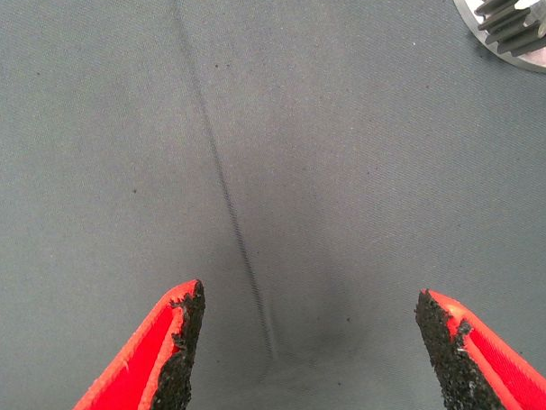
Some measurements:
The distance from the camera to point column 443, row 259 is 7.5 inches.
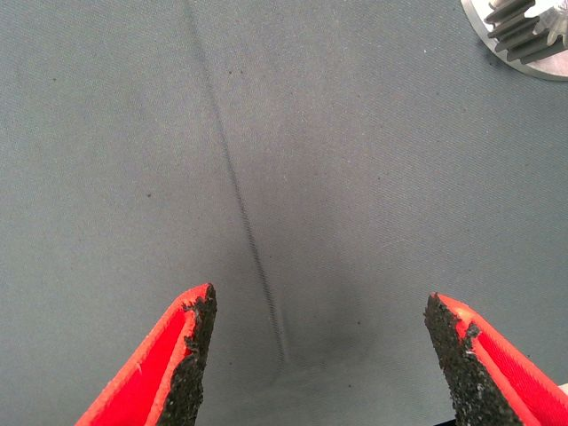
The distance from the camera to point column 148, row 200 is 6.7 inches.
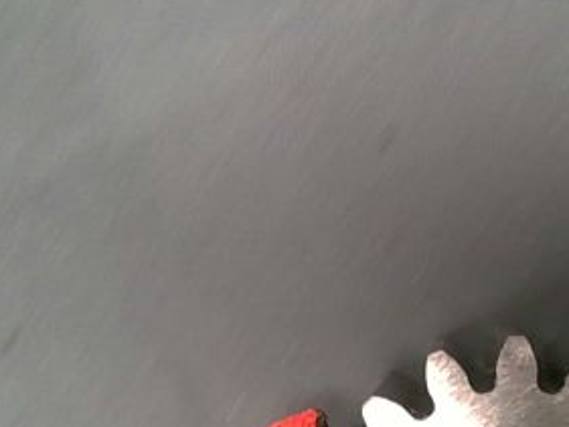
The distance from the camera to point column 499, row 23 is 4.2 inches.
